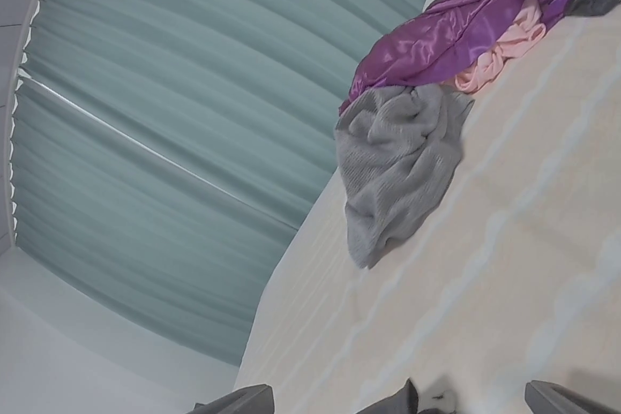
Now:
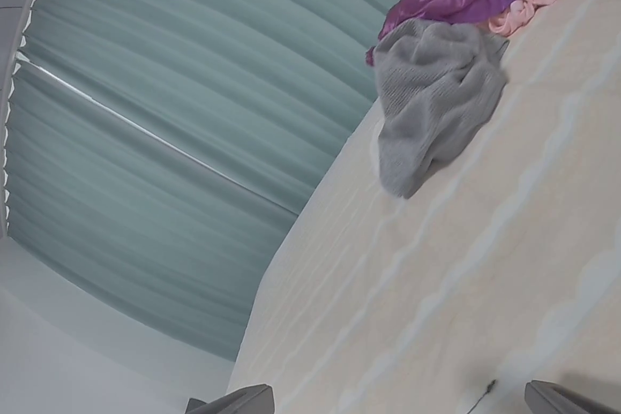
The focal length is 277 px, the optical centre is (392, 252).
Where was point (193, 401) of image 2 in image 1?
[198, 406]
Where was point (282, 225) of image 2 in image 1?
[282, 239]
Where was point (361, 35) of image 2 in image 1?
[355, 51]
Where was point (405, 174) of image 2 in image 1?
[363, 253]
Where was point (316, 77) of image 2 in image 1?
[312, 94]
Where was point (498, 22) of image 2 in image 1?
[465, 78]
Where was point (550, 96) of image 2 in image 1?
[486, 201]
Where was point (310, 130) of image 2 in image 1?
[307, 147]
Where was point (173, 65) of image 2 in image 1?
[171, 83]
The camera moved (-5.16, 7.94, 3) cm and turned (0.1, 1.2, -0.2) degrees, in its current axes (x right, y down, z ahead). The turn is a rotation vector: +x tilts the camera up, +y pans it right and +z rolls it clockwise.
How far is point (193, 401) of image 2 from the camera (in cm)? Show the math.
In image 1: (198, 406)
Lens distortion: too large to triangulate
Depth ≈ 172.7 cm
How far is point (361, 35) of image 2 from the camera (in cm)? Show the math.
In image 1: (355, 51)
Lens distortion: too large to triangulate
Depth ≈ 116.3 cm
